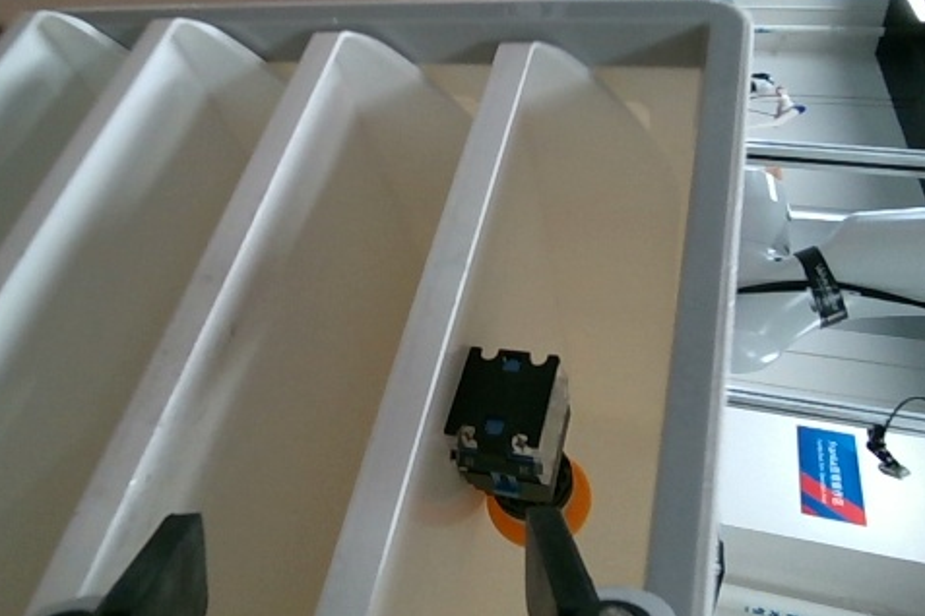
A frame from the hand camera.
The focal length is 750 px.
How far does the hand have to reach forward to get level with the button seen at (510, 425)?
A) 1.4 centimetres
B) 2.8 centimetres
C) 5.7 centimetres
C)
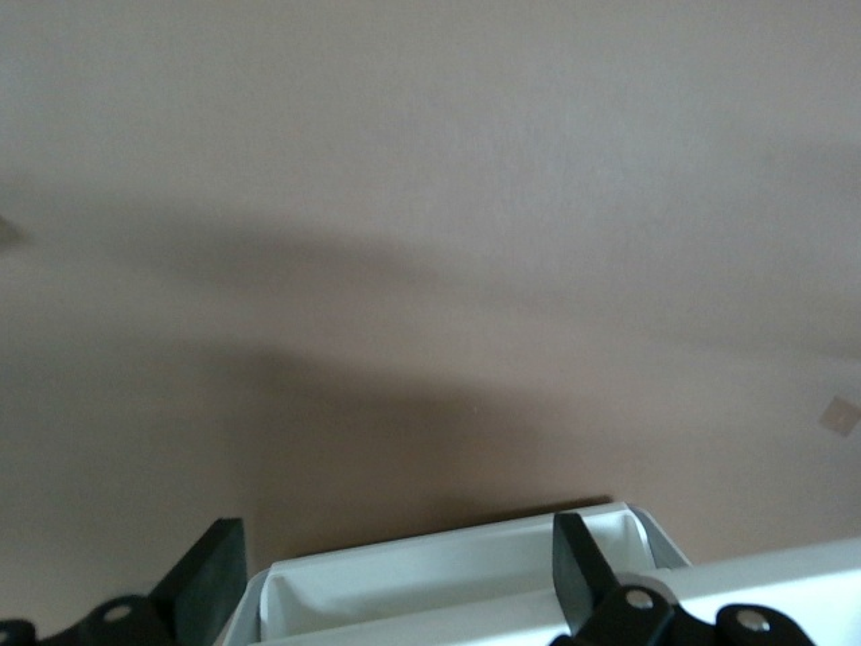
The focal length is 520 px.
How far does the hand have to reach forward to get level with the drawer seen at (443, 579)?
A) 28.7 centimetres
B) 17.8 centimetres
B)
